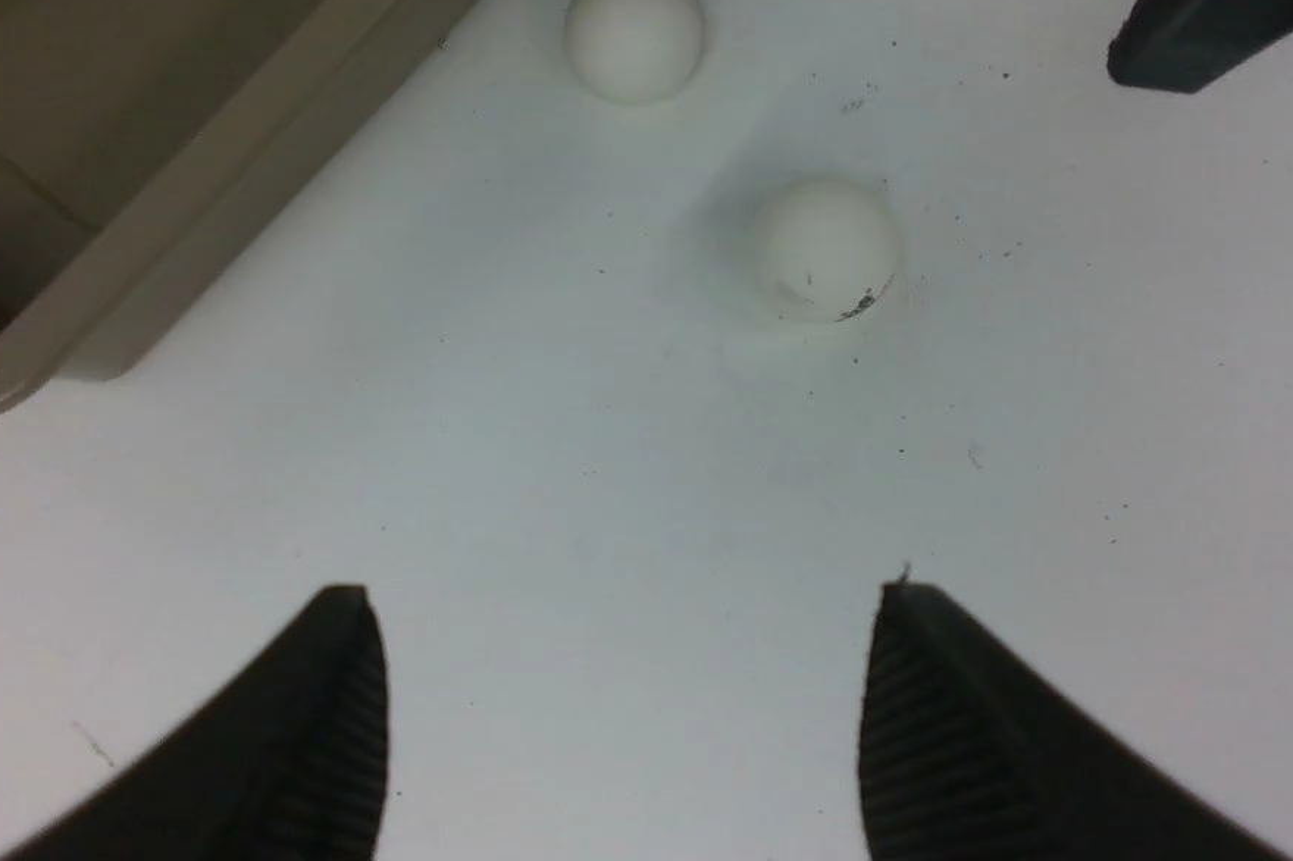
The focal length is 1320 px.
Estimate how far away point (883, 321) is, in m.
0.38
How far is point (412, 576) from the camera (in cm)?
36.7
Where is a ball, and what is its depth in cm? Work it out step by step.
Pixel: (632, 21)
Edge pixels: (564, 33), (704, 33)
Apparent size = 704 − 564 = 140 px
True size ≈ 4.1 cm
Distance = focal length × true size ÷ apparent size = 1320 × 4.1 ÷ 140 = 38.7 cm
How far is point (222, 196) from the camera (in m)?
0.31
